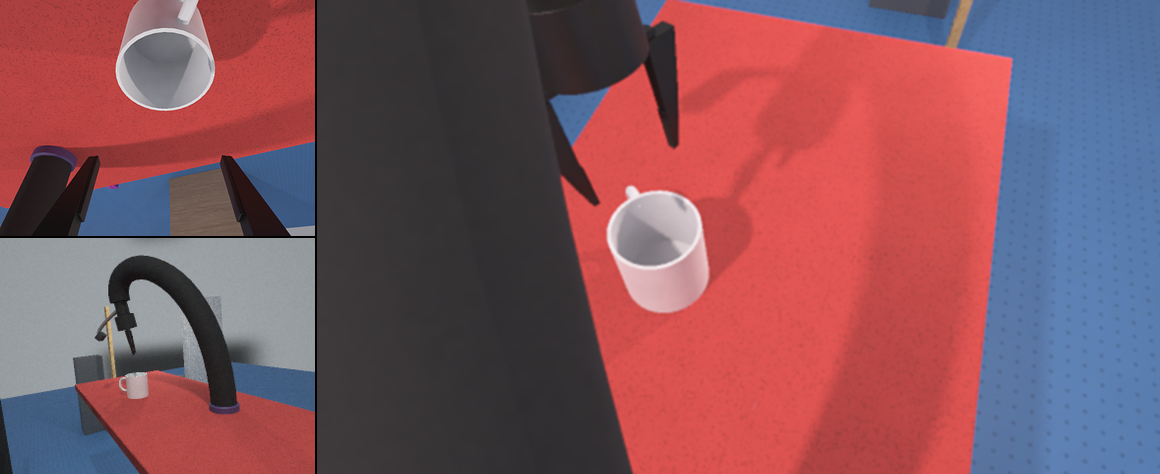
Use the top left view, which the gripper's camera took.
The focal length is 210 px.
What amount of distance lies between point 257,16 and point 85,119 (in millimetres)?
293

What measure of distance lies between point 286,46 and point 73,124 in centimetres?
34.3

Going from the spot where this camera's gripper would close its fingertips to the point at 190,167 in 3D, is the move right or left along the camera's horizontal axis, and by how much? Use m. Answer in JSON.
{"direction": "right", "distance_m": 0.073}

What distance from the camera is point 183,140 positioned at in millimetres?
401

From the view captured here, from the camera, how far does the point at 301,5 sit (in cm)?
22.0

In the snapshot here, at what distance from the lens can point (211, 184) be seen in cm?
209.0

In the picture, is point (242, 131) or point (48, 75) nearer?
point (48, 75)

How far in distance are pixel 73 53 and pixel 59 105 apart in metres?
0.107

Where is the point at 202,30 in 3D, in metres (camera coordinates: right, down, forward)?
(0.039, -0.076, 0.181)

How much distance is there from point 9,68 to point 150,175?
0.357 m

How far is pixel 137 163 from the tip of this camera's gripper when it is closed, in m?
0.348

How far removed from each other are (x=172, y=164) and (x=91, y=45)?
307mm

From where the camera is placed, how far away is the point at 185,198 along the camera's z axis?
2121 millimetres

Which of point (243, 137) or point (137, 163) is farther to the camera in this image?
point (137, 163)

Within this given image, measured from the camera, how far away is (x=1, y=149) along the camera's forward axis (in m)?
0.435

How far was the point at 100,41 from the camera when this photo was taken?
0.834ft

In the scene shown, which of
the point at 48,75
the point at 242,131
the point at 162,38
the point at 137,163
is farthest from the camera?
the point at 137,163

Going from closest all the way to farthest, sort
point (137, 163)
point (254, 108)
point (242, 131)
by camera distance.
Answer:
point (254, 108), point (242, 131), point (137, 163)

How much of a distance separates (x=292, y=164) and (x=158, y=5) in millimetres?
2392

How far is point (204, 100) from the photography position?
322 millimetres

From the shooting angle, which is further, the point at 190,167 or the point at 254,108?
the point at 190,167

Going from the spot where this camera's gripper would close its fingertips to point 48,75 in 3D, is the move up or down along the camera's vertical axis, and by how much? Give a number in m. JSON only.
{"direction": "up", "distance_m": 0.086}

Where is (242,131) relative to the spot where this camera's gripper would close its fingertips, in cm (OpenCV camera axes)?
(15.1, -0.1, 24.6)

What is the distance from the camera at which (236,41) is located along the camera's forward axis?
25.0cm

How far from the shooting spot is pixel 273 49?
0.844ft

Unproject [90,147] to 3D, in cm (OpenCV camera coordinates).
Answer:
(-13.6, 6.0, 42.4)

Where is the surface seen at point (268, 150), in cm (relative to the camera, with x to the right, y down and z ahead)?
(22.2, 6.4, 41.8)
